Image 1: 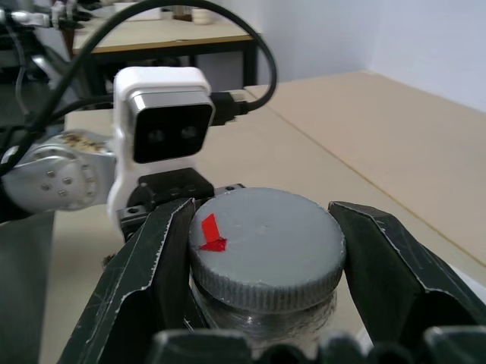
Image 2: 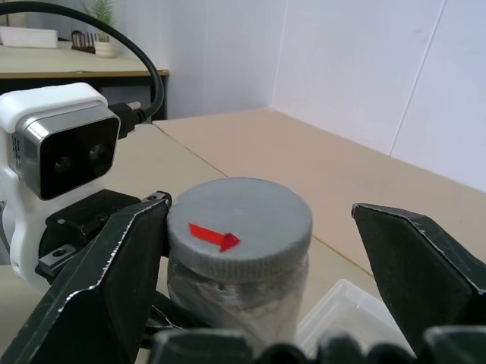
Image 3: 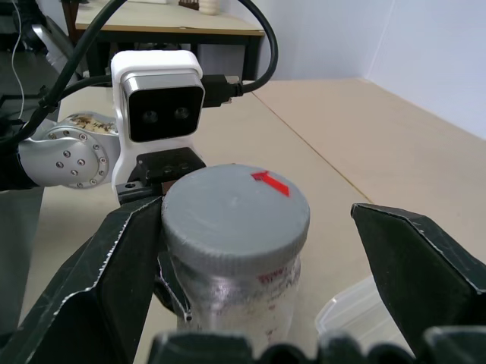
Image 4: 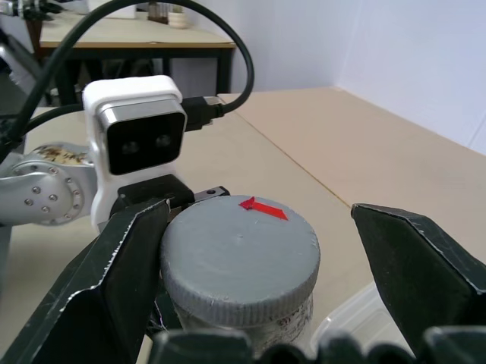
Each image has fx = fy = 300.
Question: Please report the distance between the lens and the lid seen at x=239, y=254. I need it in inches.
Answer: Around 3.1 in.

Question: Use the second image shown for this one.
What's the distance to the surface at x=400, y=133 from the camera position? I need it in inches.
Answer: Close to 28.2 in.

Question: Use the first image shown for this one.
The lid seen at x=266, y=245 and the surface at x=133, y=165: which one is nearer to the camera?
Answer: That's the lid seen at x=266, y=245.

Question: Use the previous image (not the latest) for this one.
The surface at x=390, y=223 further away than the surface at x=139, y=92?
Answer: No

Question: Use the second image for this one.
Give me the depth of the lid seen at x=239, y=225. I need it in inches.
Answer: About 3.8 in.

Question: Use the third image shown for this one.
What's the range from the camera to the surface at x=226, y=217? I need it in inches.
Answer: The depth is 3.7 in.

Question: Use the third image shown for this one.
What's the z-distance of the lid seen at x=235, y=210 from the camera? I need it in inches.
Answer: Roughly 3.8 in.

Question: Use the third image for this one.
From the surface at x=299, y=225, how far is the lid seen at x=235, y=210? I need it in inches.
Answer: About 0.8 in.

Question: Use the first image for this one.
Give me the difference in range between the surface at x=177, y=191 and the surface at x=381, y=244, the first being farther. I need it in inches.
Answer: My estimate is 3.9 in.

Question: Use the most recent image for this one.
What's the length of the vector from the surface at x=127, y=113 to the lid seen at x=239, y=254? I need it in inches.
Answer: I get 3.9 in.

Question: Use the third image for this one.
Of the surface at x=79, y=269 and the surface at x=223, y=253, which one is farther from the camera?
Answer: The surface at x=223, y=253.

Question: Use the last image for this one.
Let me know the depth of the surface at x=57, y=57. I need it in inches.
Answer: That's 6.0 in.

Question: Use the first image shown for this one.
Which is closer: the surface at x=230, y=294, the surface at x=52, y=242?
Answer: The surface at x=230, y=294 is closest.

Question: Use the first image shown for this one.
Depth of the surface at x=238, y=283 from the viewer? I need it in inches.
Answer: Maybe 2.9 in.

